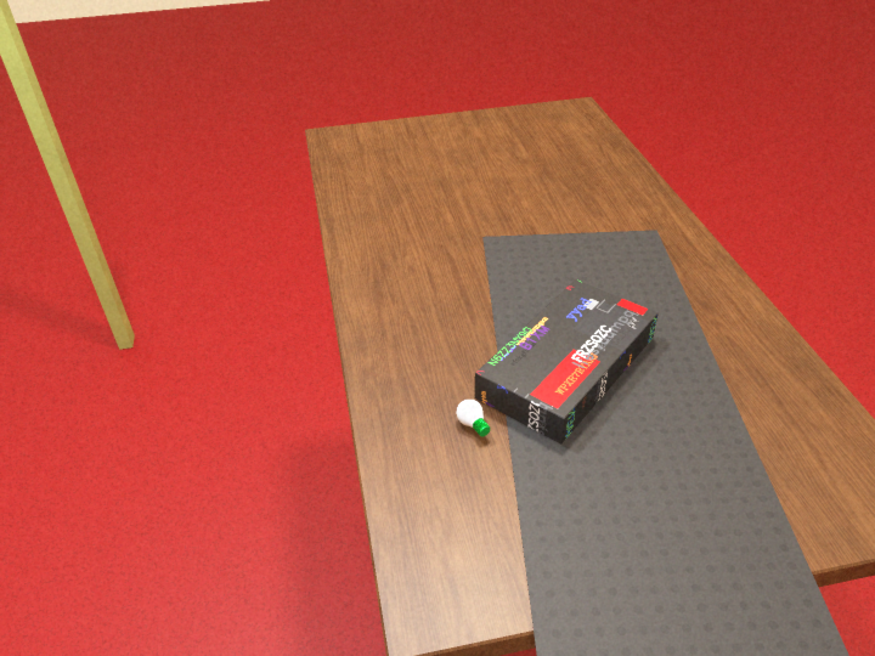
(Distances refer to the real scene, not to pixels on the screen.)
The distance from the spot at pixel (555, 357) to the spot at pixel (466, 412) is 4.6 inches.
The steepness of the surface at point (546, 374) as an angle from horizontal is 0°.
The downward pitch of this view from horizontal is 40°.
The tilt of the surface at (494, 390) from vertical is 1°.
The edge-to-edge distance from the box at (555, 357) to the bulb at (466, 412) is 0.6 inches.
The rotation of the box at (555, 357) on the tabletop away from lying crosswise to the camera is 52°.
